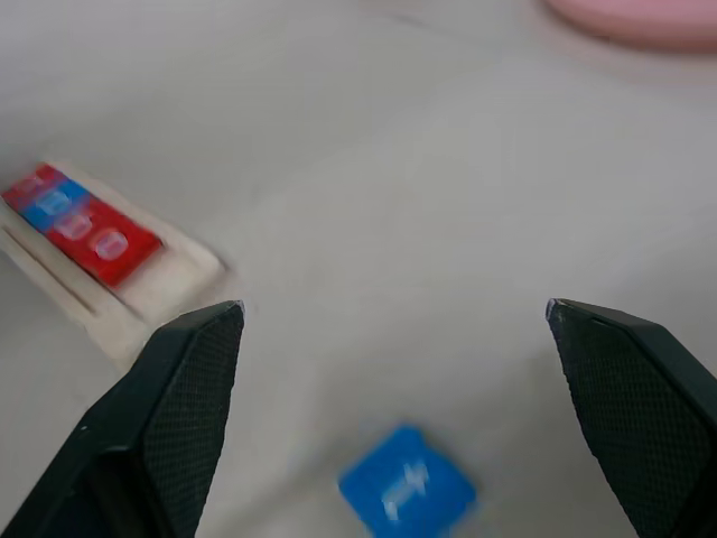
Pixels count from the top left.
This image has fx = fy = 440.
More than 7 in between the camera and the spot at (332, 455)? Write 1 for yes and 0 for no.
0

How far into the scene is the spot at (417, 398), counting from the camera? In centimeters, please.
14.3 cm from the camera.

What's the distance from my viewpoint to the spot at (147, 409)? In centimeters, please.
Approximately 6.0 cm.

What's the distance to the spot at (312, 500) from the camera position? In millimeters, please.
The camera is 131 mm from the spot at (312, 500).

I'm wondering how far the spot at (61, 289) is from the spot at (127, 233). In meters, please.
It comes to 0.039 m.

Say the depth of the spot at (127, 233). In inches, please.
8.4 in.

